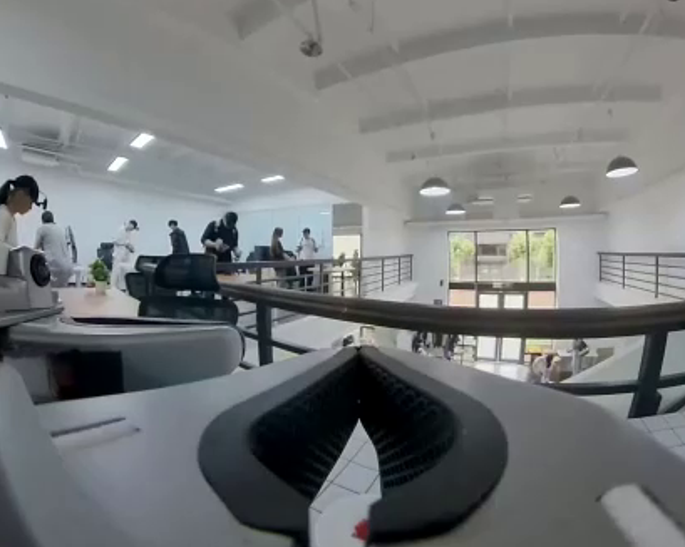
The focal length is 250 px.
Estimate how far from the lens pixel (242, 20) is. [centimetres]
Looks like 180.5 cm.

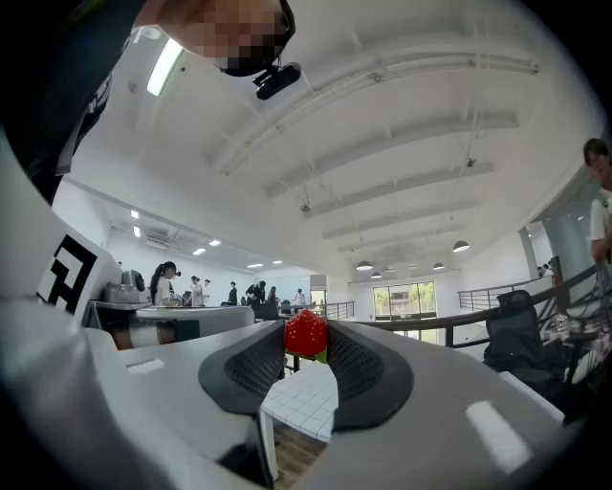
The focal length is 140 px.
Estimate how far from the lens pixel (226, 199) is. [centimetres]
Looks like 249.2 cm.

